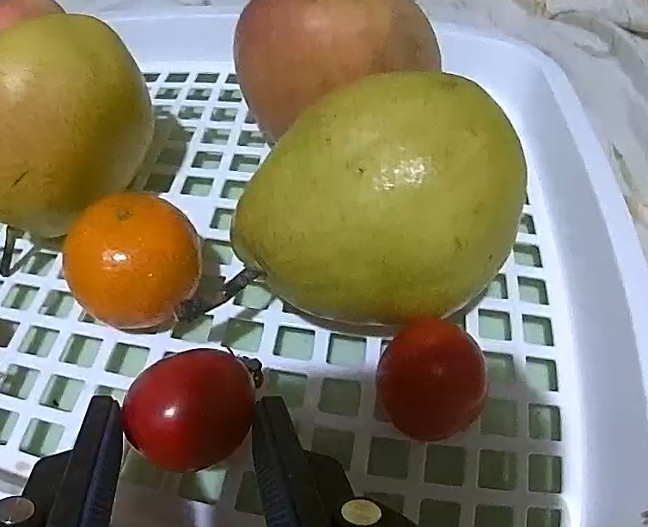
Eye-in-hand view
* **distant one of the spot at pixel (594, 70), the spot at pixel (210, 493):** spot at pixel (594, 70)
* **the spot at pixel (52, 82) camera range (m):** 0.136
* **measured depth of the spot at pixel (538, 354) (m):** 0.157
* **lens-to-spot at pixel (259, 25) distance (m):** 0.169
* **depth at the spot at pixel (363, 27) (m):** 0.157
